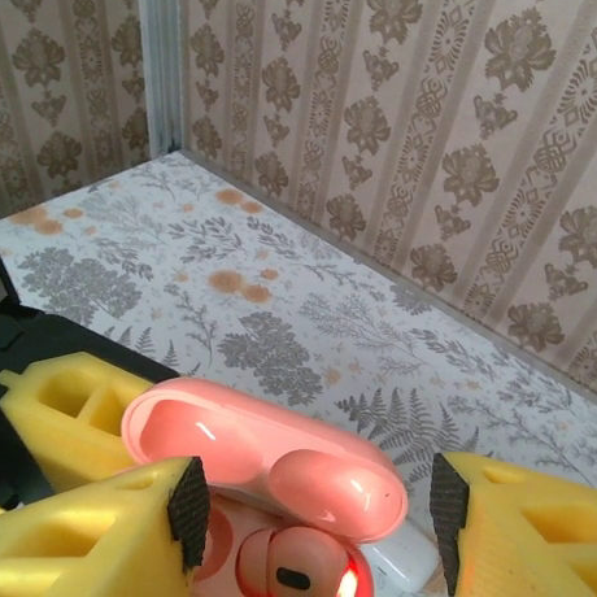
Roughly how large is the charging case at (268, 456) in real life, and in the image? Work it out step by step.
True span ≈ 6.0 cm
Edge pixels: (128, 405), (407, 508)
Apparent span = sqrt((407 - 128)^2 + (508 - 405)^2) = 297 px
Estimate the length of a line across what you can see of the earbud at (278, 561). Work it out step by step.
True span ≈ 2.4 cm
Edge pixels: (236, 561), (353, 561)
Apparent span = 353 - 236 = 117 px
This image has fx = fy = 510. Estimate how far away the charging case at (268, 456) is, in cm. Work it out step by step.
Depth = focal length * true span / apparent span = 510 * 6.0 / 297 = 10.3 cm
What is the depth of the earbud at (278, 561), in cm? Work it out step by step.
Depth = focal length * true span / apparent span = 510 * 2.4 / 117 = 10.5 cm
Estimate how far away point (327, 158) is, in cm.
68.4
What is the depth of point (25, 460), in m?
0.118
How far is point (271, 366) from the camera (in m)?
0.530
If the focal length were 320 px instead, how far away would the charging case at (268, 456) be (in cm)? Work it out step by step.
Depth = focal length * true span / apparent span = 320 * 6.0 / 297 = 6.5 cm
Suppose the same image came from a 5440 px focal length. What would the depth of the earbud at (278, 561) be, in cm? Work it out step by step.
Depth = focal length * true span / apparent span = 5440 * 2.4 / 117 = 111.6 cm
